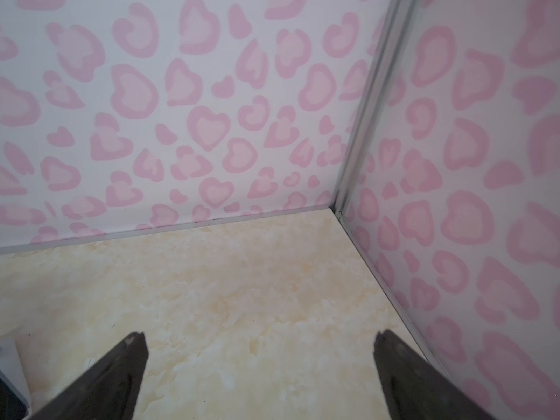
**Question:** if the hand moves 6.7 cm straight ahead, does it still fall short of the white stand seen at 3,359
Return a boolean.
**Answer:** true

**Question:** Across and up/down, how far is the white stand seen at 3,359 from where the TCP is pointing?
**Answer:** left: 33.5 cm / down: 21.1 cm

